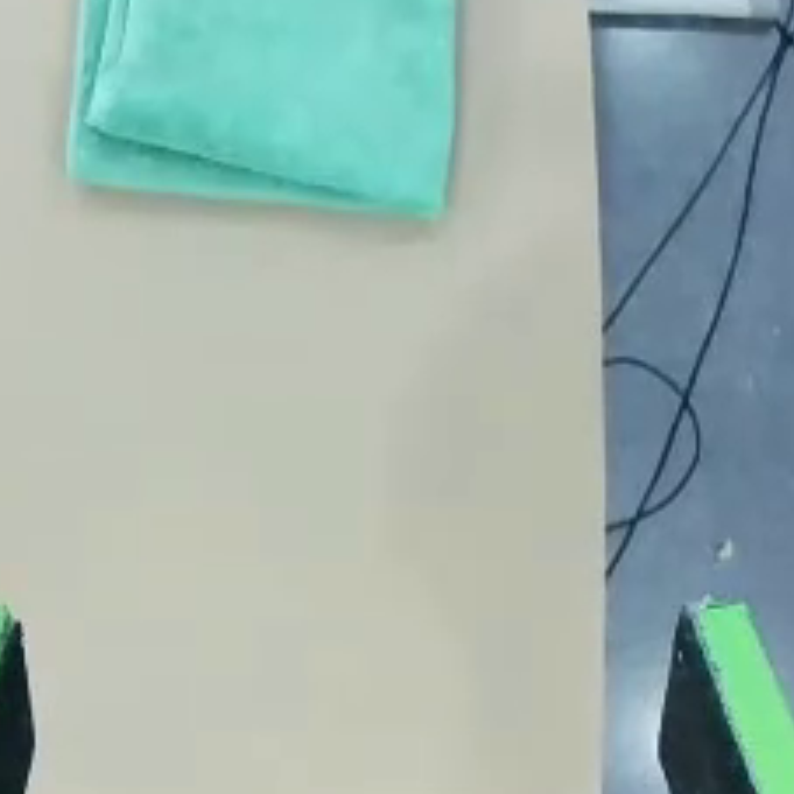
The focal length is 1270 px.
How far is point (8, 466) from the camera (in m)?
0.58
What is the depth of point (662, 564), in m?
1.46
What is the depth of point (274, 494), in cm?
57.9
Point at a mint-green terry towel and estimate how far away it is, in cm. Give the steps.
Position in the image: (264, 40)
Edge pixels: (82, 8), (455, 37)
Apparent size = sqrt((455 - 82)^2 + (37 - 8)^2) = 374 px
Physical size: about 18.3 cm
Distance from the camera = focal length * physical size / apparent size = 1270 * 18.3 / 374 = 62.1 cm
